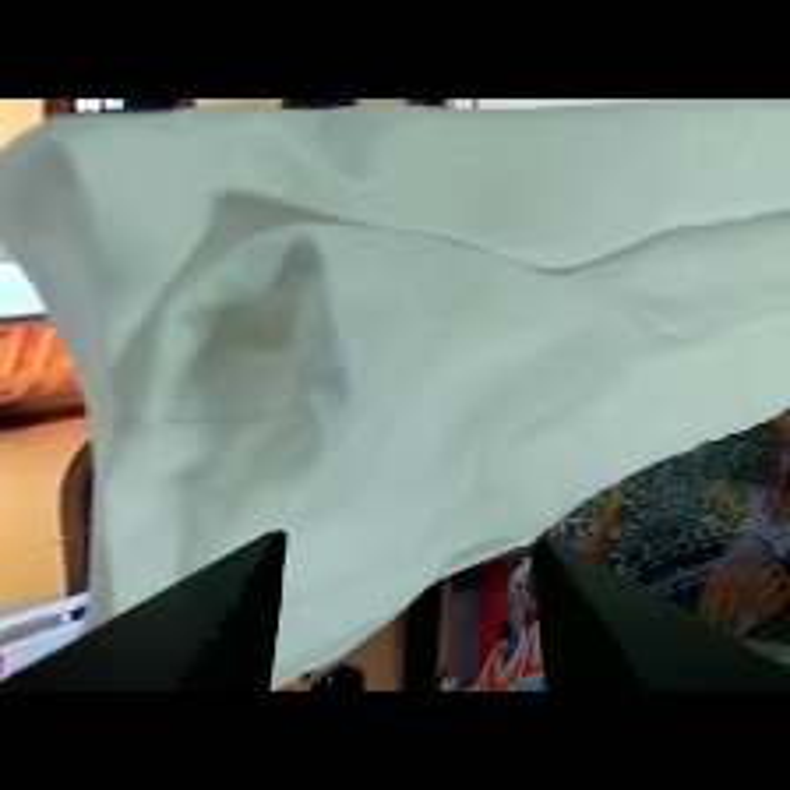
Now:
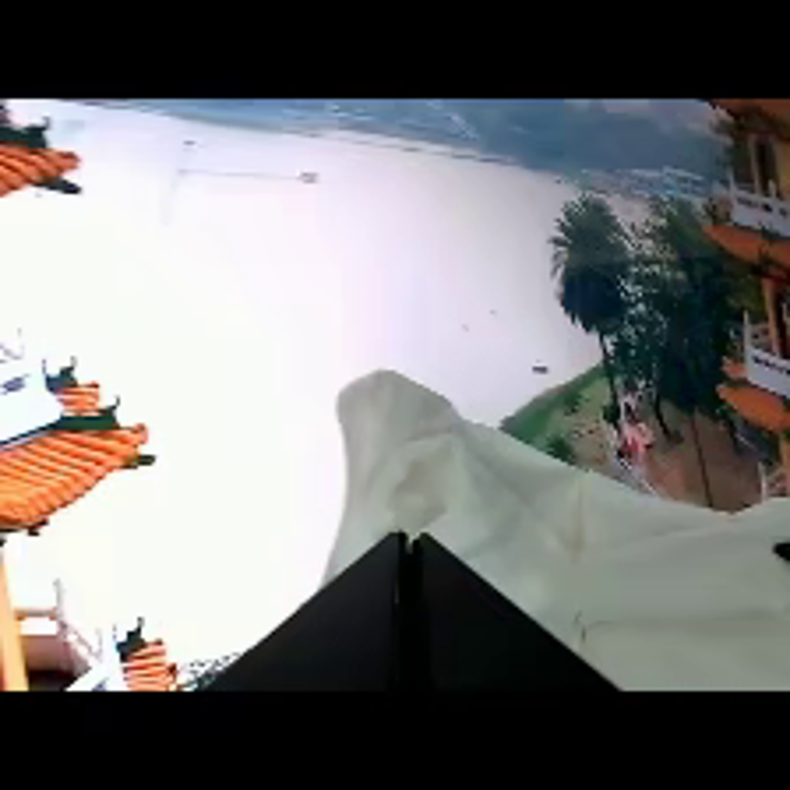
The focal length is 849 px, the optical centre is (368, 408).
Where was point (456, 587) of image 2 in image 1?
on the gripper
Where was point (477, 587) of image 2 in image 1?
on the gripper
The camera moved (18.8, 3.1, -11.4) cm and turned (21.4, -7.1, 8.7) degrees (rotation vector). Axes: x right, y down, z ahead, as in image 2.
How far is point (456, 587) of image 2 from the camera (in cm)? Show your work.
Same point in image 1: it moves with the camera, so can't triangulate
Estimated depth ≈ 13.5 cm
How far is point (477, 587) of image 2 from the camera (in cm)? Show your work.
Same point in image 1: it moves with the camera, so can't triangulate
Estimated depth ≈ 13.6 cm
